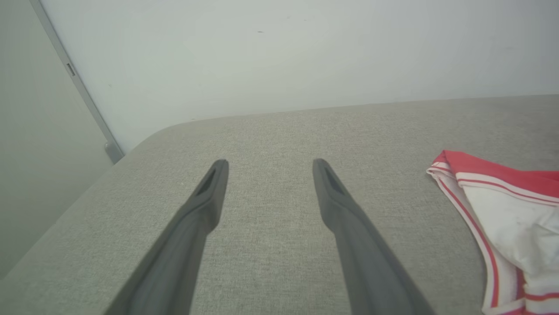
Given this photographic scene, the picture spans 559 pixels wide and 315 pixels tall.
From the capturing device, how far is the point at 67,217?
0.967 ft

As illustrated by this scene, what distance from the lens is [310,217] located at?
22.8 cm

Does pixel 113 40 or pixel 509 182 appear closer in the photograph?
pixel 509 182

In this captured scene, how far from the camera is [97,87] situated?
69.0cm

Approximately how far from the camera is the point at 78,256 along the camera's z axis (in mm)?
228

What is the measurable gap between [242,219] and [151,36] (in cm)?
62.3

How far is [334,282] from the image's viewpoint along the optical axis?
17.6 centimetres

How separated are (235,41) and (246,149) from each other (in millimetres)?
380

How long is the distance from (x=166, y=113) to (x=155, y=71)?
0.141 metres

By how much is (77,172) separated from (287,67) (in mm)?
749

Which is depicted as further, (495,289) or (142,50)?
(142,50)

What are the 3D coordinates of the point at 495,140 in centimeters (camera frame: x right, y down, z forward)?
(30.6, -1.2, 29.0)

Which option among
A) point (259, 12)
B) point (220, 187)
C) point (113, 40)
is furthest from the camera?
point (113, 40)

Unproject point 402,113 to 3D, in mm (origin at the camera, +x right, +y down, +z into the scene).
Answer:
(230, -67, 397)

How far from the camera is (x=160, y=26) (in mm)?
574

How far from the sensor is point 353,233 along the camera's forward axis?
0.068 meters

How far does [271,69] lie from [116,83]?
0.513 metres

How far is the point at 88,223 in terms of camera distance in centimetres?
27.1

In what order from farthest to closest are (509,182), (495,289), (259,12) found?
(259,12)
(509,182)
(495,289)

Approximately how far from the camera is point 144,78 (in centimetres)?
66.1

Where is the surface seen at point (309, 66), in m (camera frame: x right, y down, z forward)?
(0.085, -0.235, 0.601)

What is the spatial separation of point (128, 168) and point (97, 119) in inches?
20.98

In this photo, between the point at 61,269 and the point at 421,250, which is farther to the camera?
the point at 61,269
